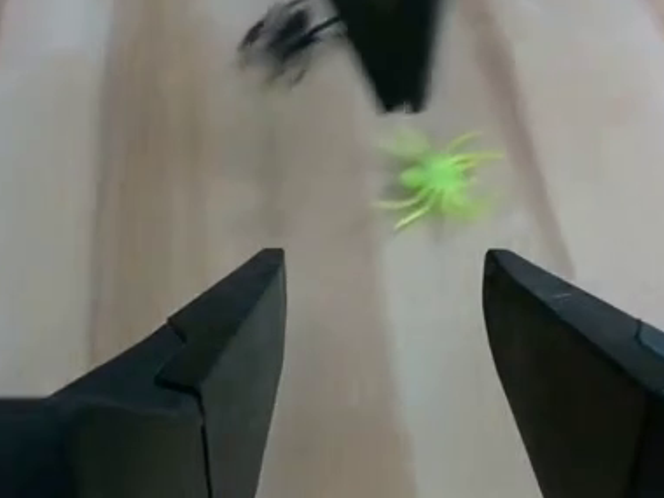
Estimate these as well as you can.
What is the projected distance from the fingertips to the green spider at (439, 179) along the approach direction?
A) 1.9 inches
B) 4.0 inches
A
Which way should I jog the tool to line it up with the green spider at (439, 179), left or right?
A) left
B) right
B
